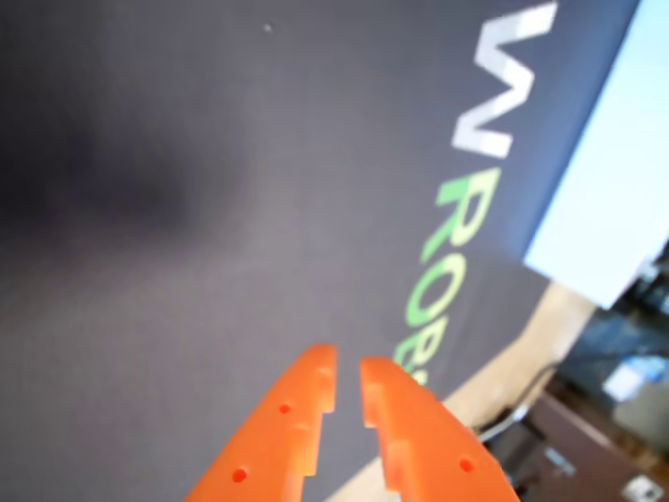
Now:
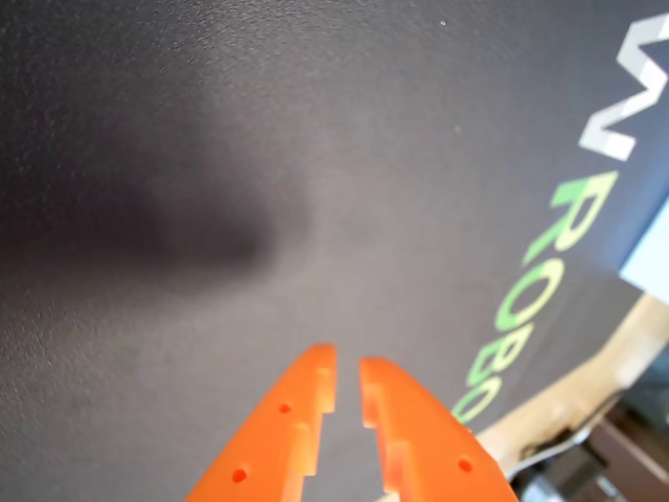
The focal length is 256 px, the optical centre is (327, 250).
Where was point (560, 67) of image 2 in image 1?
out of view
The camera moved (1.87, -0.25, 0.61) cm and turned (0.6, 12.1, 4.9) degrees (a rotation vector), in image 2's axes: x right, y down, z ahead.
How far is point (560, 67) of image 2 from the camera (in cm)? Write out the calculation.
In image 1: out of view, so can't triangulate
Depth by eye ≈ 17.5 cm
